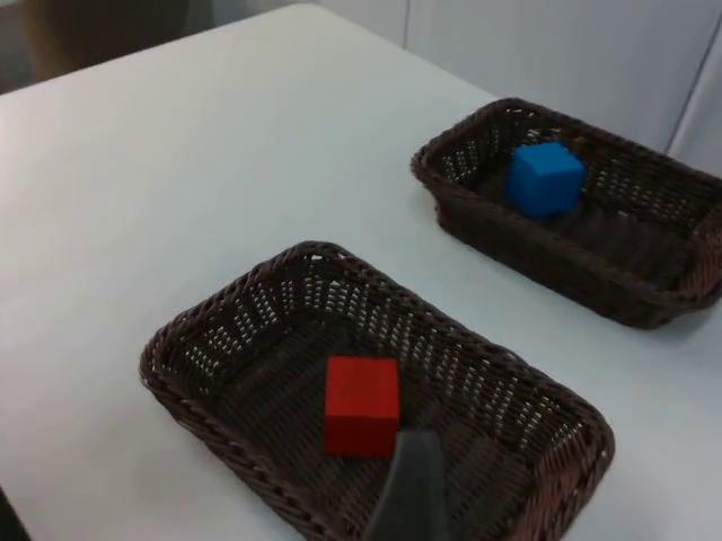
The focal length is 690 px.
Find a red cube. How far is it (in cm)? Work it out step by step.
Pixel: (362, 383)
Endpoints: (362, 357), (362, 457)
Apparent size = 457 - 357 = 100 px
True size ~ 6.9 cm
Distance = focal length * true size / apparent size = 690 * 6.9 / 100 = 47.6 cm
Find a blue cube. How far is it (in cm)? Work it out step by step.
Pixel: (545, 180)
Endpoints: (508, 179), (583, 179)
Apparent size = 583 - 508 = 75 px
True size ~ 7.1 cm
Distance = focal length * true size / apparent size = 690 * 7.1 / 75 = 65.3 cm
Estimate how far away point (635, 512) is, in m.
0.47
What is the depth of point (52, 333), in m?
0.57
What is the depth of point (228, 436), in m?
0.44
